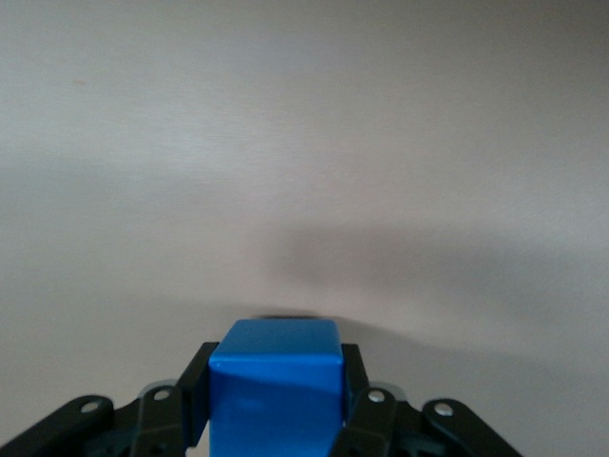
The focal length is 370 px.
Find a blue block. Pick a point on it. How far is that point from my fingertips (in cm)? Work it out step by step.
Where the fingertips would meet: pixel (282, 364), depth ~ 16.4 cm
Blue block: pixel (276, 368), depth ~ 13.0 cm
Forward = object depth - fingertip depth = 13.0 - 16.4 = -3.4 cm
Right of the fingertips ~ 0.0 cm
Down from the fingertips ~ -1.1 cm
Distance = sqrt(forward**2 + right**2 + down**2) = sqrt((-3.4)**2 + 0.0**2 + (-1.1)**2) = 3.6 cm
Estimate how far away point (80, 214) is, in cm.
19.2
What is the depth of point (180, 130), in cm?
18.4
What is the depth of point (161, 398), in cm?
11.3
